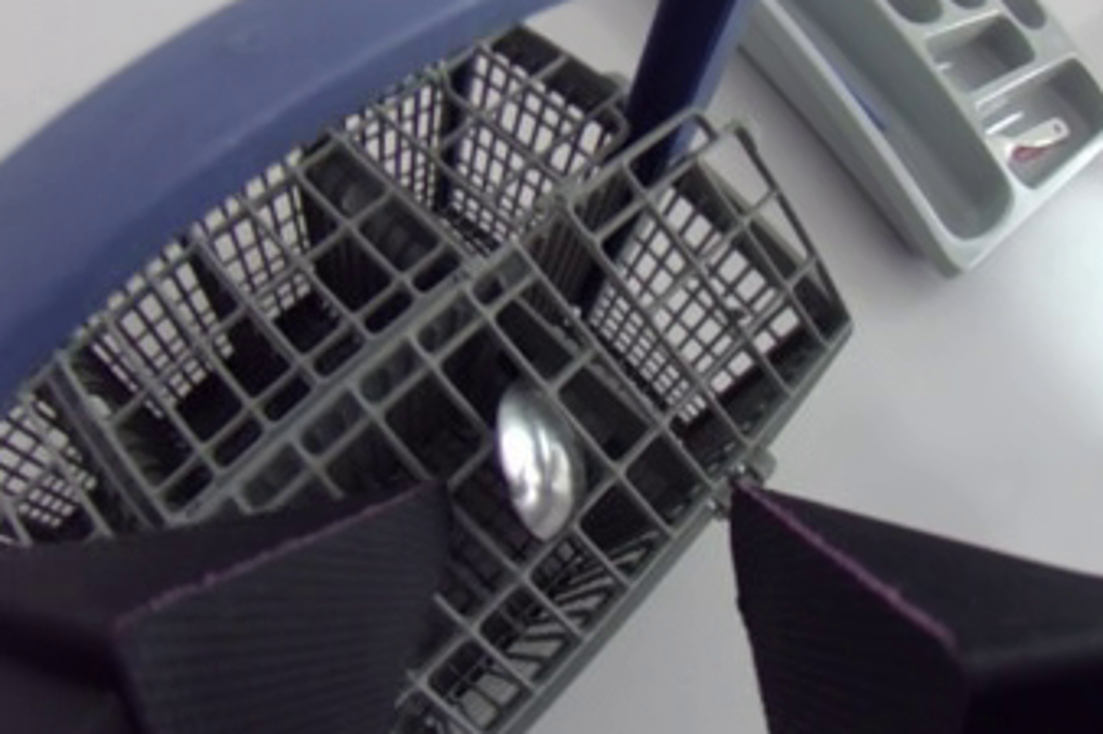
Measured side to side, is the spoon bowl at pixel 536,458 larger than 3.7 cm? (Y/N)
N

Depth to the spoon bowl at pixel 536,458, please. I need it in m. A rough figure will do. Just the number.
0.14

